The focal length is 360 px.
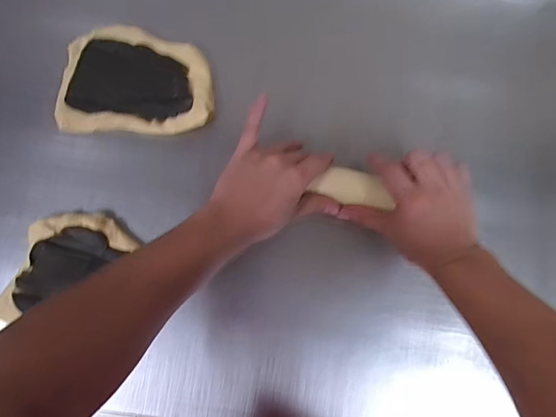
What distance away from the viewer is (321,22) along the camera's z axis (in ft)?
1.684

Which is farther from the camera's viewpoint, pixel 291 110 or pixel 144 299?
pixel 291 110

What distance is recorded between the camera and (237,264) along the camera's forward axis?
1.423ft

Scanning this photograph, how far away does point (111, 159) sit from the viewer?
431 mm

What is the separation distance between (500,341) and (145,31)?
512mm

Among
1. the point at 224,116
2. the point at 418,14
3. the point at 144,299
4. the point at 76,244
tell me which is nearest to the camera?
the point at 144,299

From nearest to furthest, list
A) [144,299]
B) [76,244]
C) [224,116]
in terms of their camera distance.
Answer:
[144,299] → [76,244] → [224,116]

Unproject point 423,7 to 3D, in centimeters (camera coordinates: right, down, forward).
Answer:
(20.0, -27.9, 52.0)

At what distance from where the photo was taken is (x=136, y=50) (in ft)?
1.466

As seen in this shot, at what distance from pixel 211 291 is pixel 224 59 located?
0.302 m

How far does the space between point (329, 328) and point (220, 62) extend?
37.2 centimetres

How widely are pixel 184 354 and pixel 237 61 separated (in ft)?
1.253

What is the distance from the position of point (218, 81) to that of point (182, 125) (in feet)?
0.266

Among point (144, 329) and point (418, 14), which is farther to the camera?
point (418, 14)

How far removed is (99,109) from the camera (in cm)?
43.2

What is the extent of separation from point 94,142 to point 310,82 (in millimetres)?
291

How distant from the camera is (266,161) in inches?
14.77

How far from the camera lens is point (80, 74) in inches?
17.25

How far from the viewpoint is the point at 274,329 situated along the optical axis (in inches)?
17.50

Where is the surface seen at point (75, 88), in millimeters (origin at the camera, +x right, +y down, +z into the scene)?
(-256, -151, 437)

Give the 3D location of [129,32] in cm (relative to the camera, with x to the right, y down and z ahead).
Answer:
(-19.1, -22.5, 44.9)

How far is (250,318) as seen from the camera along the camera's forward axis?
0.439 meters

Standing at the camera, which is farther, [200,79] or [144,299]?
[200,79]
